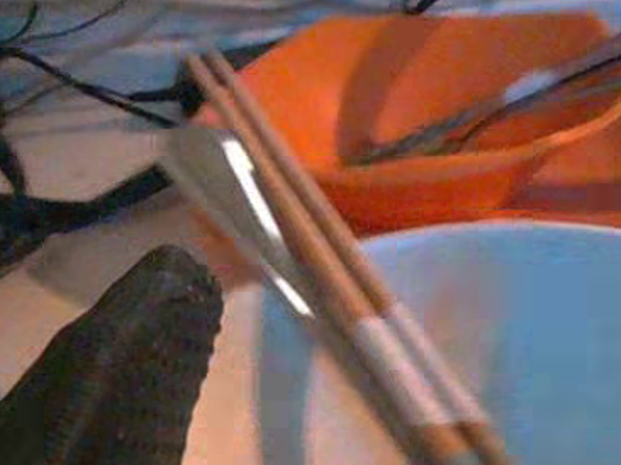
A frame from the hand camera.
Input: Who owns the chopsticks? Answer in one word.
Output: Unknown
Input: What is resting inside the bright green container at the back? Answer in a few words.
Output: The container is orange, not green; a utensil rests in it.
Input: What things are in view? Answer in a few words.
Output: Chopsticks, a shiny metal utensil, an orange container with a utensil, a pale round dish, black cables, a dark gripper finger.
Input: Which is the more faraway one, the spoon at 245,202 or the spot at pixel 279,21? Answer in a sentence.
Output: The spot at pixel 279,21 is the more distant one.
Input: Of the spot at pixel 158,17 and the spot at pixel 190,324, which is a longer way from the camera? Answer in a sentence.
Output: I think the spot at pixel 158,17.
